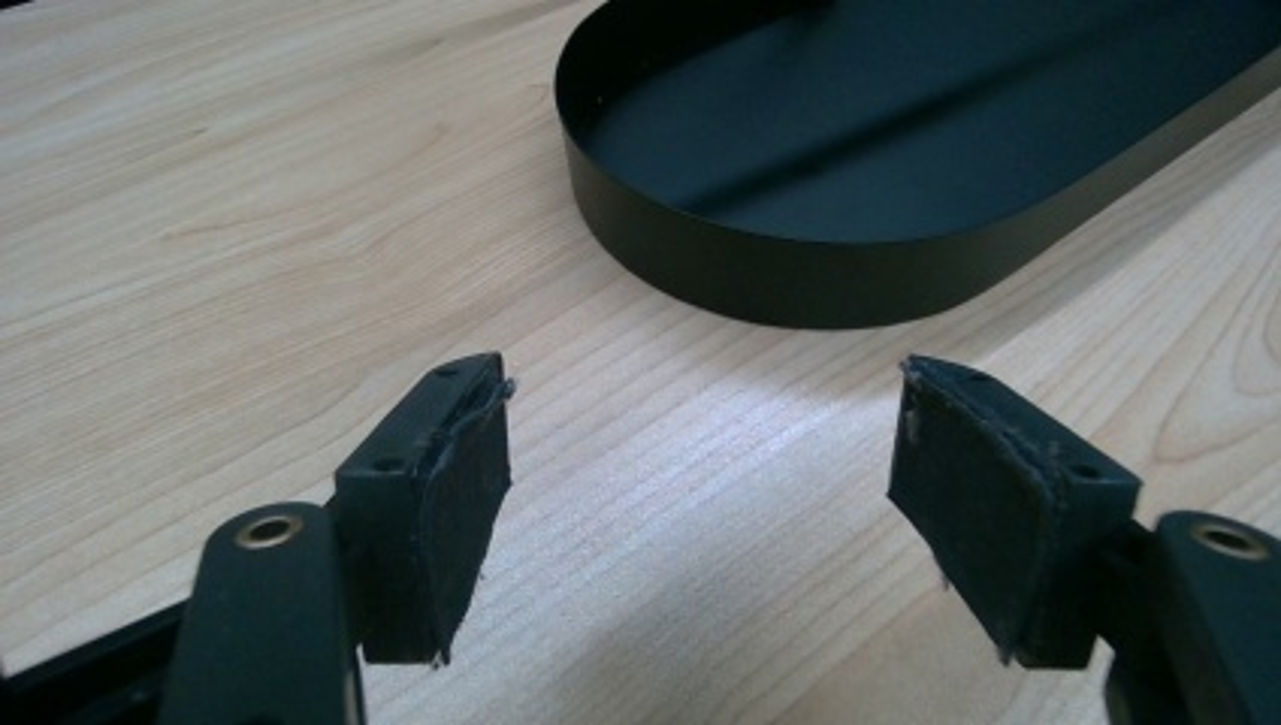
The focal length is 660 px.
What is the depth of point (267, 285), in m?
0.192
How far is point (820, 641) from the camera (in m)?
0.125
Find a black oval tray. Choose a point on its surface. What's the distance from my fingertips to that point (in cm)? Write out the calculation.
Where the fingertips would meet: pixel (696, 406), depth ≈ 11.4 cm
Black oval tray: pixel (838, 155), depth ≈ 20.7 cm
Forward = object depth - fingertip depth = 20.7 - 11.4 = 9.3 cm
Right of the fingertips ≈ 5.3 cm
Down from the fingertips ≈ -7.3 cm
Straight-line distance = √(forward² + right² + down²) = √(9.3² + 5.3² + (-7.3)²) = 13.0 cm
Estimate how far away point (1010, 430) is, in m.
0.076
